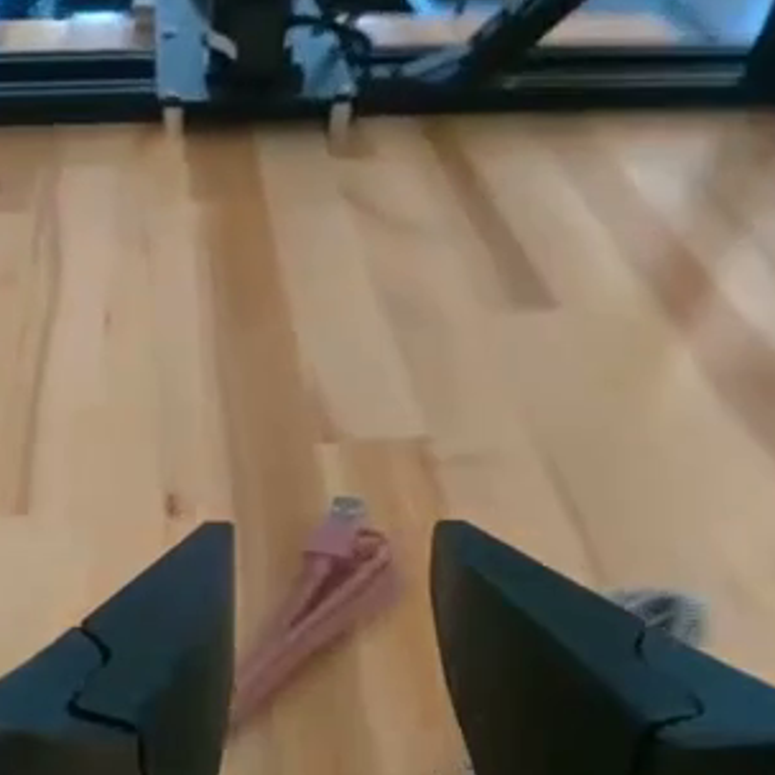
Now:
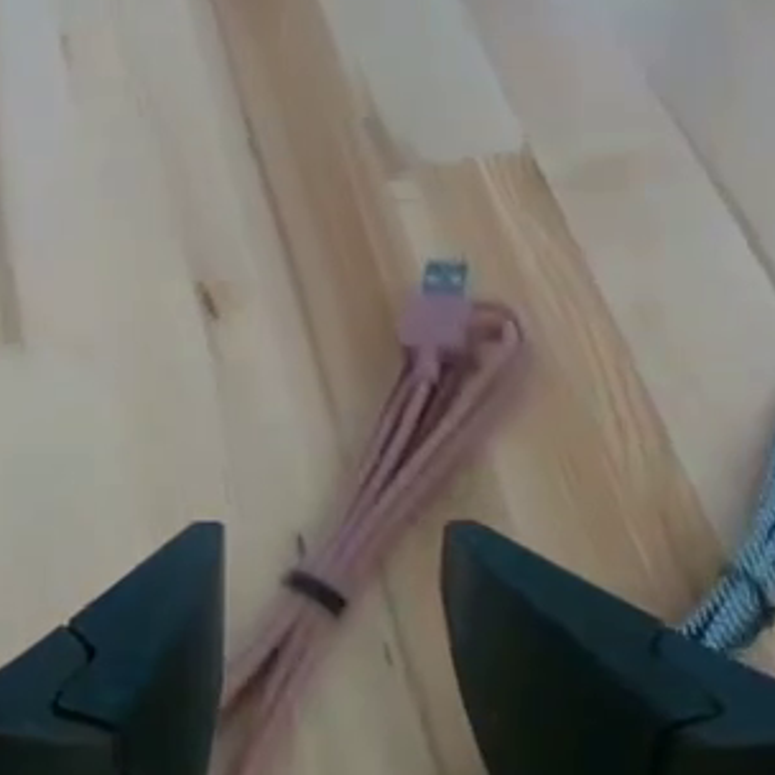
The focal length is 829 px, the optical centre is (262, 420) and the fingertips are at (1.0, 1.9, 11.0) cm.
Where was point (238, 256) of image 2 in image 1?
[198, 478]
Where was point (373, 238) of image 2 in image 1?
[300, 479]
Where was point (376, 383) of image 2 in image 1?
[282, 575]
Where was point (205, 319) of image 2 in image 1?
[166, 517]
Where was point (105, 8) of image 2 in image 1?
[140, 301]
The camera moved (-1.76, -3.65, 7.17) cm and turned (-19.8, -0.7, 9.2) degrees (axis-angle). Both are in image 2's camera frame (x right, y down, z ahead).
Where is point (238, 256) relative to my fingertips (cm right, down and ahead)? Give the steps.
Same point in image 1: (198, 478)
Lens distortion: small
With the camera's turn undone = (198, 478) rotated by (19.8, 0.7, -9.2) degrees = (193, 196)
Shift in y = 196 - 256 = -60 px
Pixels from centre = 196 - 420 = -224 px
Depth = (focal length · move down - pixels from centre · move ahead) / shift = (829 · (-3.65) - (-224) · 7.17) / (-60) = (-3025.85 - (-1606.08)) / (-60) = -1419.77 / (-60) = 23.7 cm
Right of the camera = (x - centre x) · depth / focal length = (238 - 262) · 23.7 / 829 = -0.7 cm
Down from the camera = (y - centre y) · depth / focal length = (256 - 420) · 23.7 / 829 = -4.7 cm
Offset = (right, down, depth) - fingertips = (-0.7, -4.7, 23.7) - (1.0, 1.9, 11.0) = (-1.7, -6.6, 12.7) cm
Would the fingertips close on that exact spot? no
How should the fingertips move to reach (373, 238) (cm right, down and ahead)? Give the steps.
Same point in image 1: (300, 479)
Lens distortion: small
With the camera's turn undone = (300, 479) rotated by (19.8, 0.7, -9.2) degrees = (297, 180)
Shift in x = 297 - 373 = -76 px
Pixels from centre = 297 - 262 = 35 px
Depth = (focal length · move right - pixels from centre · move ahead) / shift = (829 · (-1.76) - 35 · 7.17) / (-76) = (-1459.04 - 250.95) / (-76) = -1709.99 / (-76) = 22.5 cm
Right of the camera = (x - centre x) · depth / focal length = (373 - 262) · 22.5 / 829 = 3.0 cm
Down from the camera = (y - centre y) · depth / focal length = (238 - 420) · 22.5 / 829 = -4.9 cm
Offset = (right, down, depth) - fingertips = (3.0, -4.9, 22.5) - (1.0, 1.9, 11.0) = (2.0, -6.8, 11.5) cm
Would the fingertips close on that exact spot? no
